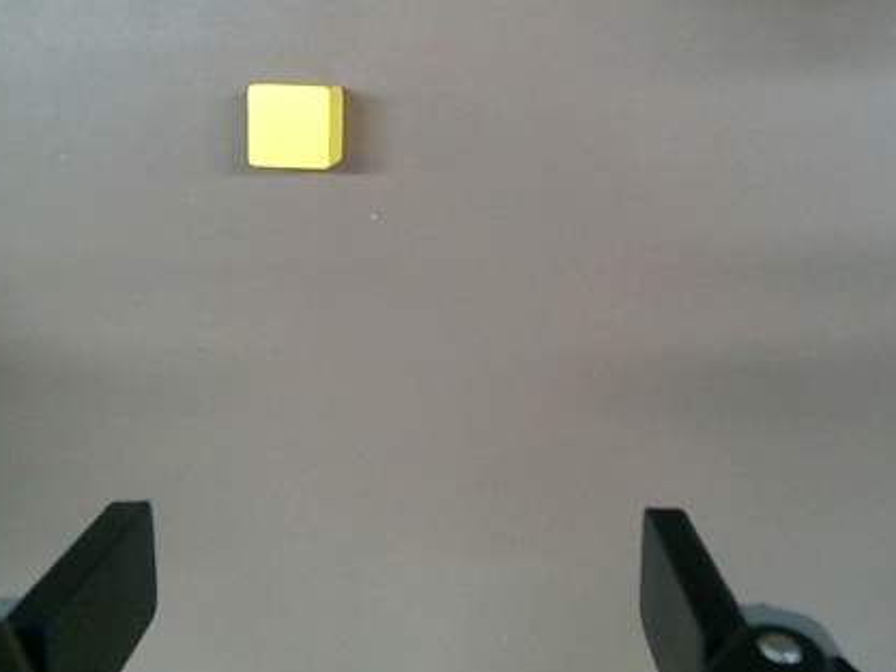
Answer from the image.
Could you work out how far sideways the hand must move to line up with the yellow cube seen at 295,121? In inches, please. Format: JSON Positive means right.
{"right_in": -3.3}
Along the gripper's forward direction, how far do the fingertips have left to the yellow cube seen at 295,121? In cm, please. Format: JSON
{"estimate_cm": 34.5}
